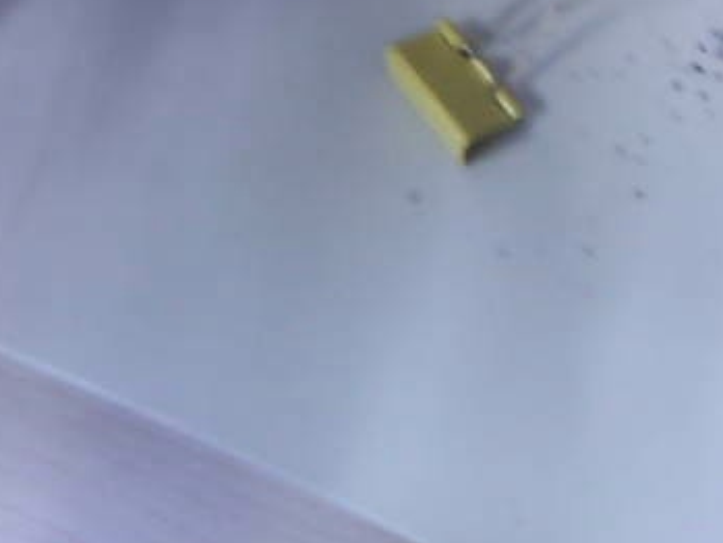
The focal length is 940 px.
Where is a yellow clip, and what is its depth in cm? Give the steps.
Position in the image: (456, 94)
Endpoints: (411, 37), (493, 136)
Size in the image = √((493 - 411)² + (136 - 37)²) = 129 px
Real size ≈ 2.7 cm
Distance = focal length · real size / size in the image = 940 · 2.7 / 129 = 19.7 cm
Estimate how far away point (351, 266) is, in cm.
19.6
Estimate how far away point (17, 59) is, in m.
0.207
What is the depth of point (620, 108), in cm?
19.2
